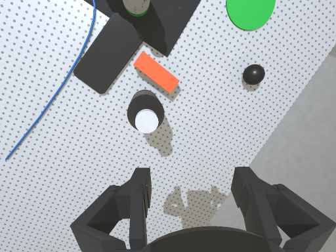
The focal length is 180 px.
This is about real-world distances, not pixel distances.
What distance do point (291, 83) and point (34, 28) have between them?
0.545 meters

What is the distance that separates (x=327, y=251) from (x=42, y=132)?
2.872 meters

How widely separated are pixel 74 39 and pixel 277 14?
1.354 feet

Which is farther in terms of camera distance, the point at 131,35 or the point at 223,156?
the point at 223,156

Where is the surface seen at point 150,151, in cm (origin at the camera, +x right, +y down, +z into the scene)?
(-4.1, 5.9, 42.0)

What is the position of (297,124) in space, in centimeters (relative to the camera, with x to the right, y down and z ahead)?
(104.6, -1.3, 146.0)

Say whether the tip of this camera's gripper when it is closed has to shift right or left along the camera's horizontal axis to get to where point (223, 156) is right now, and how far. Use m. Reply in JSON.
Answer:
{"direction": "right", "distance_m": 0.120}

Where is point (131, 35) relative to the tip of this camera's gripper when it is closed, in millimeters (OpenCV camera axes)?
(-87, -211, 201)

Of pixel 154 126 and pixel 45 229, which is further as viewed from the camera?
pixel 45 229

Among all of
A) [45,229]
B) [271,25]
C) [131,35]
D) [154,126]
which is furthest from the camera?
[45,229]

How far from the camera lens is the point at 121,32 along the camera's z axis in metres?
0.336

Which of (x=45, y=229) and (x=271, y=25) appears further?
(x=45, y=229)

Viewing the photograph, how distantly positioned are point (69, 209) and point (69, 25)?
40.2cm

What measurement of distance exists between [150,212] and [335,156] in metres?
1.917

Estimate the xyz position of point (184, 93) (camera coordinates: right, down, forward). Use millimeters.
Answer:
(37, -71, 394)

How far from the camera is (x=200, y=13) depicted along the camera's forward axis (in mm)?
355

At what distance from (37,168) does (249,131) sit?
493 mm

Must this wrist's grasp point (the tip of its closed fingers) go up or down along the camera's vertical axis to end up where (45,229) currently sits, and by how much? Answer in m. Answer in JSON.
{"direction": "down", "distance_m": 0.212}

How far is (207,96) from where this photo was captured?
403mm

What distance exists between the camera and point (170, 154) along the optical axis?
0.429m

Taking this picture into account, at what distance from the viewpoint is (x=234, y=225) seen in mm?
1664

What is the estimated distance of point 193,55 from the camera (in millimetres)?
375

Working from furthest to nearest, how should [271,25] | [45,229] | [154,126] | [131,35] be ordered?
1. [45,229]
2. [271,25]
3. [131,35]
4. [154,126]

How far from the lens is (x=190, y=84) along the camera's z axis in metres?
0.390

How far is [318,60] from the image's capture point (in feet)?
1.363

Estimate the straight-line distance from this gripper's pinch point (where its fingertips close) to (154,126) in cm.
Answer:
11.0

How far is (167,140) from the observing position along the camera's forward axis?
0.418m
